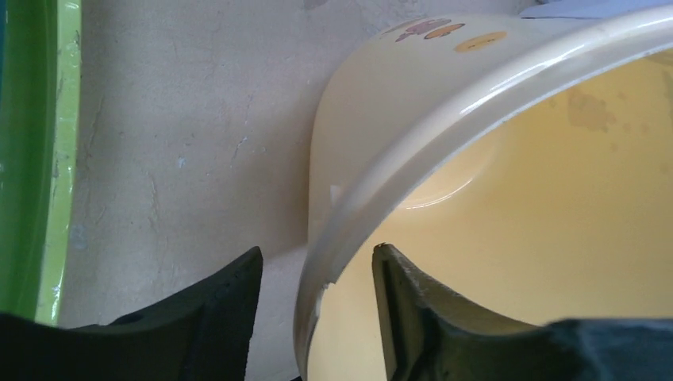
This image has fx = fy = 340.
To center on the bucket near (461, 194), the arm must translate right.
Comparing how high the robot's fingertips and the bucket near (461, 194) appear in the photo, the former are lower.
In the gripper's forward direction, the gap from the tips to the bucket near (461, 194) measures 0.095 m.
